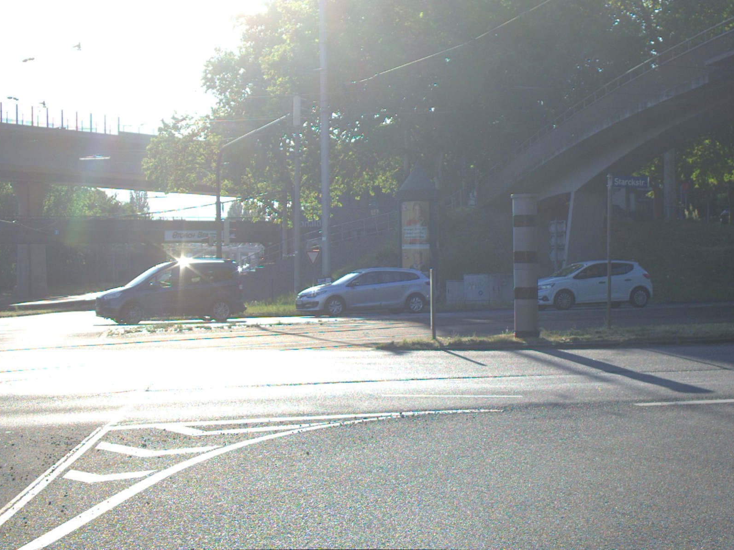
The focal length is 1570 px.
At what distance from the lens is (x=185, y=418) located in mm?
15217

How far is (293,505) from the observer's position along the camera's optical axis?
32.5 feet

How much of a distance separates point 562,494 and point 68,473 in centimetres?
354

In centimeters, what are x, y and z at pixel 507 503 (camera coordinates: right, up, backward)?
(90, -145, -1007)

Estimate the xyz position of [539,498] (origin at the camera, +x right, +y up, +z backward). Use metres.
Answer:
(1.12, -1.44, -10.25)

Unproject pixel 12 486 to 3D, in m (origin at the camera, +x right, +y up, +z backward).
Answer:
(-2.41, -1.43, -10.62)

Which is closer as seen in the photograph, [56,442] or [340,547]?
[340,547]

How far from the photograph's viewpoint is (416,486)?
35.4ft

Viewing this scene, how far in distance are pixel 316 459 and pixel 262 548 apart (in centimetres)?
379

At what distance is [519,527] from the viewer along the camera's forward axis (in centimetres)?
914

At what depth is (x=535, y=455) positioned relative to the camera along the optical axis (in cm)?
1241

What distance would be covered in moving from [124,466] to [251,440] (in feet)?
6.04

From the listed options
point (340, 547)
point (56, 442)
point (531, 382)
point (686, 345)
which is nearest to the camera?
point (340, 547)

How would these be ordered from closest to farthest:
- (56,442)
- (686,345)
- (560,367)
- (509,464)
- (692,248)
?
(509,464) → (56,442) → (560,367) → (686,345) → (692,248)

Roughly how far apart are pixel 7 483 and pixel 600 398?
26.9 feet

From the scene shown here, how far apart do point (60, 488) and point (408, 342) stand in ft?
57.4

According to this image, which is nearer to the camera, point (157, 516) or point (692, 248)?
point (157, 516)

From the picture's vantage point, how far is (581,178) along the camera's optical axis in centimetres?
6575

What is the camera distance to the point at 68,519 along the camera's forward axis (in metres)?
9.38

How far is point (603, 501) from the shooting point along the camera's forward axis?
10046 mm

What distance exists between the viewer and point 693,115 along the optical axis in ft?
167

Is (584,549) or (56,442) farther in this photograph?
(56,442)

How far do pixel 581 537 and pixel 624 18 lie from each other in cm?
6142
